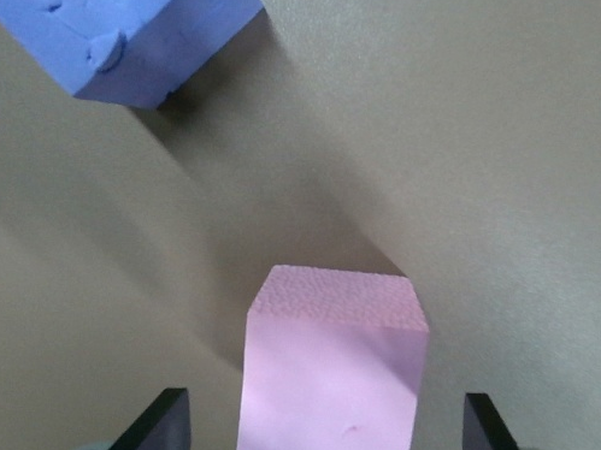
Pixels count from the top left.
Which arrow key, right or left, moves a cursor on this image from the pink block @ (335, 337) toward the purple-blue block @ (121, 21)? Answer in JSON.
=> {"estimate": "left"}
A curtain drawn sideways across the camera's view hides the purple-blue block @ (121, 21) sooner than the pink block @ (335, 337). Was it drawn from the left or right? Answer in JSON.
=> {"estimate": "left"}
